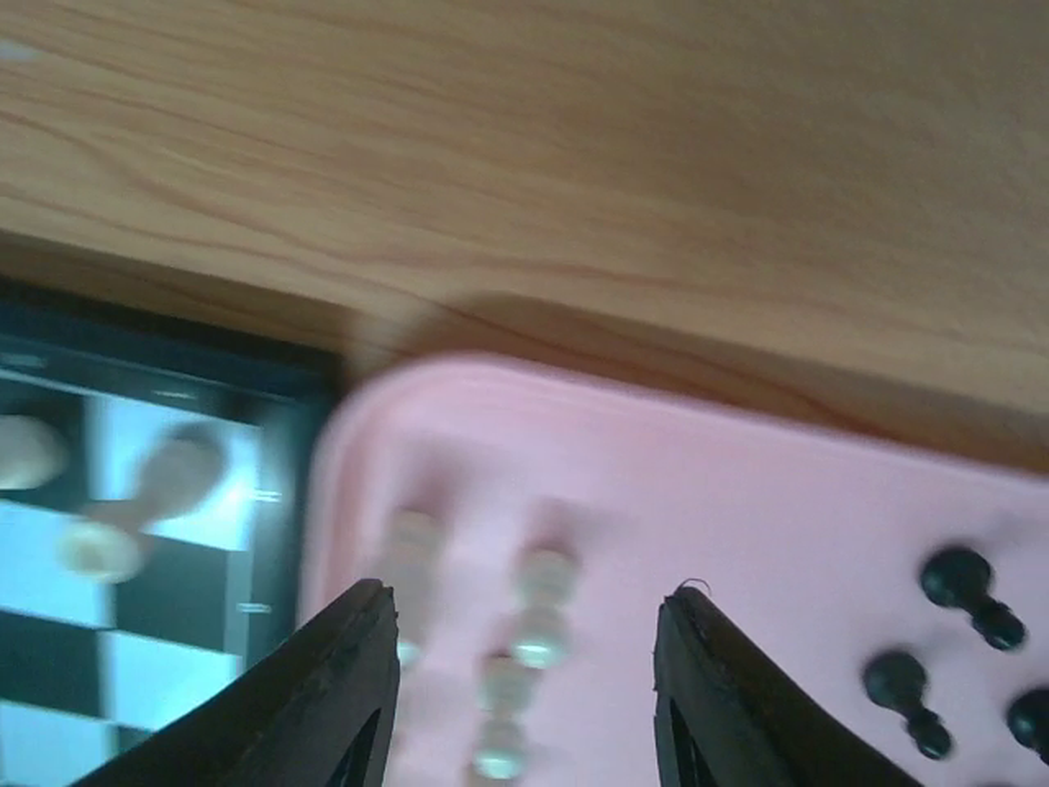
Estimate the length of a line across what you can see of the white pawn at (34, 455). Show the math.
Actual span ≈ 1.5 cm
Opposite edges: (34, 418), (34, 487)
Span in the image = 487 − 418 = 69 px
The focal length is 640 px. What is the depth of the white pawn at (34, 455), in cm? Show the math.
Depth = focal length × actual span ÷ span in the image = 640 × 1.5 ÷ 69 = 13.9 cm
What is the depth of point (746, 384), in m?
0.142
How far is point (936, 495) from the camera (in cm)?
14.7
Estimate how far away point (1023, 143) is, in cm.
12.1
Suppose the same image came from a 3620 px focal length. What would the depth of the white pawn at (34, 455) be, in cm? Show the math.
Depth = focal length × actual span ÷ span in the image = 3620 × 1.5 ÷ 69 = 78.7 cm
